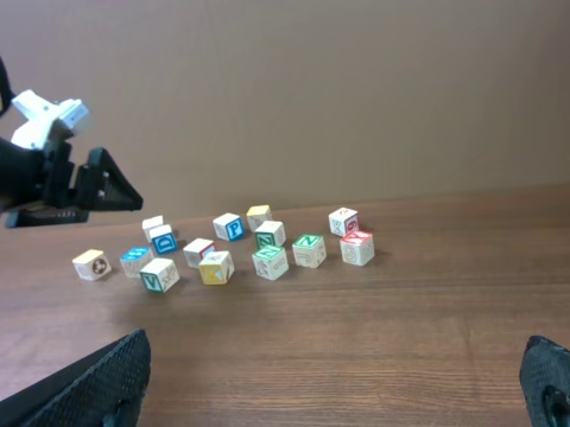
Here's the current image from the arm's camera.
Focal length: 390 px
Which way, right or left in the camera's view, would the pale cube @ (x=270, y=259) move if kicked on the side turned toward the white cube @ (x=90, y=262)?
Answer: right
A sideways reach starts at the blue-faced cube @ (x=227, y=224) and ends at the white cube @ (x=90, y=262). Which image direction is that, right or left?
Answer: left
